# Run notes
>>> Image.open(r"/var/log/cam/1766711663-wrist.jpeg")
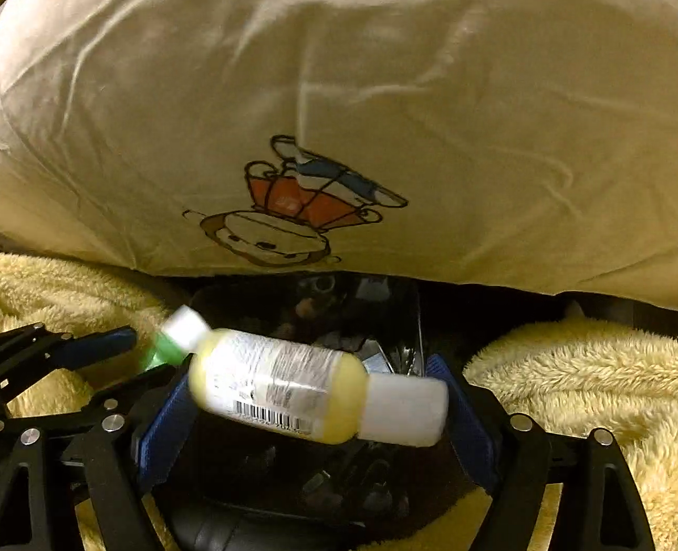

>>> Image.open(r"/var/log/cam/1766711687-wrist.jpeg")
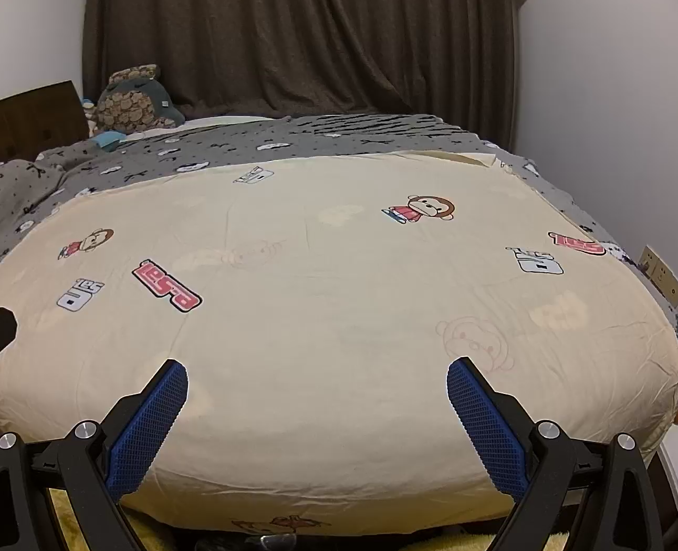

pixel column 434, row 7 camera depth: 1229 mm
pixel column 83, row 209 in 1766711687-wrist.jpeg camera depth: 593 mm
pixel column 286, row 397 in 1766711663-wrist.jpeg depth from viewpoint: 86 mm
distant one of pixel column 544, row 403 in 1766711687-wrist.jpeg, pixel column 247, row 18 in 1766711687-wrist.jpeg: Pixel column 247, row 18 in 1766711687-wrist.jpeg
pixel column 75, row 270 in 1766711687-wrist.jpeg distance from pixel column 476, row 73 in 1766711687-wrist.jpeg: 1935 mm
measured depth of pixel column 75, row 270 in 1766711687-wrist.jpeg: 378 mm
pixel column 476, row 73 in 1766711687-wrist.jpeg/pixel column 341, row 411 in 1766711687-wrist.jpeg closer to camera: Pixel column 341, row 411 in 1766711687-wrist.jpeg
